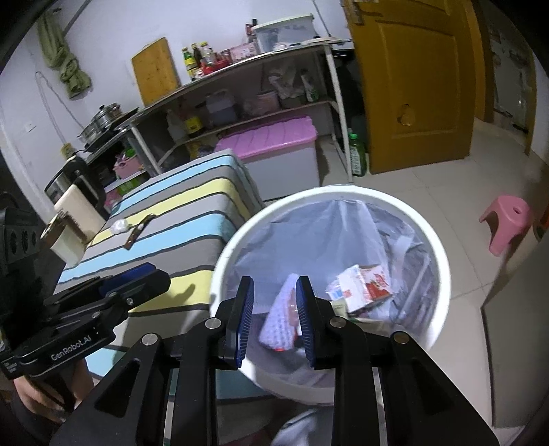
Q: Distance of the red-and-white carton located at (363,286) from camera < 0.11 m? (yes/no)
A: No.
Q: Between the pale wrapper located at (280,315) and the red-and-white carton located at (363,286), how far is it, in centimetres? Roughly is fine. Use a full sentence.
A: The 3D distance between the red-and-white carton located at (363,286) and the pale wrapper located at (280,315) comes to 10 cm.
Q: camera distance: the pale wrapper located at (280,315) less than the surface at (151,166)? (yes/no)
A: Yes.
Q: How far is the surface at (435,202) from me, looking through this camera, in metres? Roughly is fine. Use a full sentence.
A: The surface at (435,202) is at a depth of 0.80 m.
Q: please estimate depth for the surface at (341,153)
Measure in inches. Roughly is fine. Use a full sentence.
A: The camera is separated from the surface at (341,153) by 46 in.
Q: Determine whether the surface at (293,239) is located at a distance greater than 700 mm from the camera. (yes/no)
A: No.
